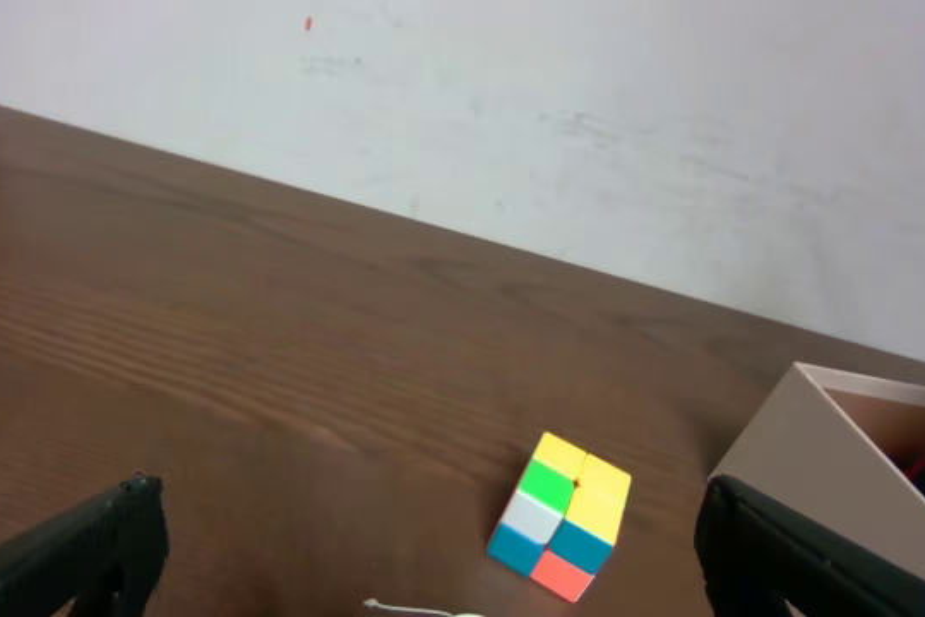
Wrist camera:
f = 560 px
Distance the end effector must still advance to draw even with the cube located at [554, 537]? It's 11.6 cm.
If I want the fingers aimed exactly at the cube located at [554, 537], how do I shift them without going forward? 6.2 cm right and 13.8 cm down, then it's aligned.
